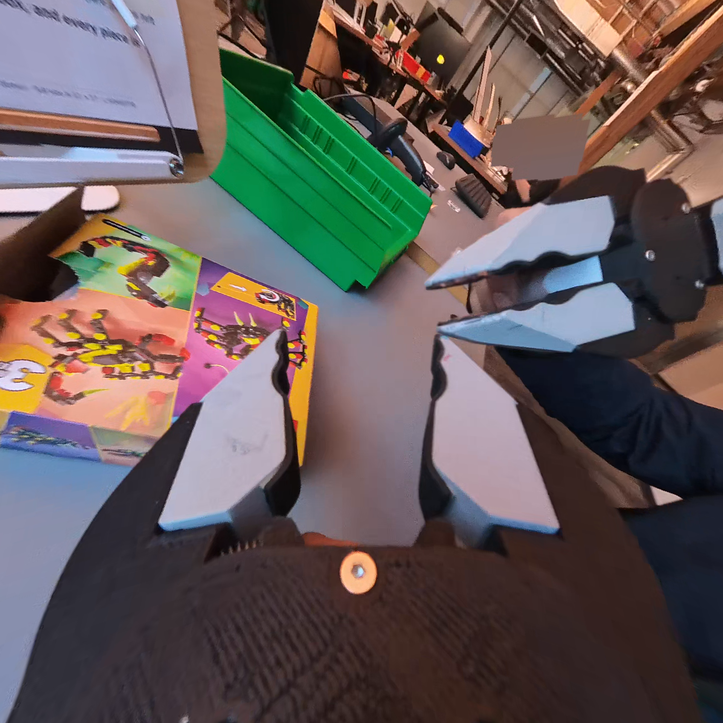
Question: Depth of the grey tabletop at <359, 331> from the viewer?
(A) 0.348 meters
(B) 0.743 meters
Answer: (A) 0.348 meters

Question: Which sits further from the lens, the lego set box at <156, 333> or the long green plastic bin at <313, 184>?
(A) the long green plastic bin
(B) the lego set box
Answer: (A) the long green plastic bin

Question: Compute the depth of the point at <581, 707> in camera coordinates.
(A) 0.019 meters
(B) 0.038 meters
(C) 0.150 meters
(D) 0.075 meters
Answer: (B) 0.038 meters

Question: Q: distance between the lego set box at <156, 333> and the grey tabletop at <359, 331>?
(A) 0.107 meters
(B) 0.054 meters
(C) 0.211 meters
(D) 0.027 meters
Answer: (C) 0.211 meters

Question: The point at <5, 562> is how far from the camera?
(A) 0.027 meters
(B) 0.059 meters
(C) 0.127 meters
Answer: (C) 0.127 meters

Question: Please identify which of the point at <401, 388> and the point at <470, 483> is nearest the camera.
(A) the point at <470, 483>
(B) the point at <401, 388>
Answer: (A) the point at <470, 483>

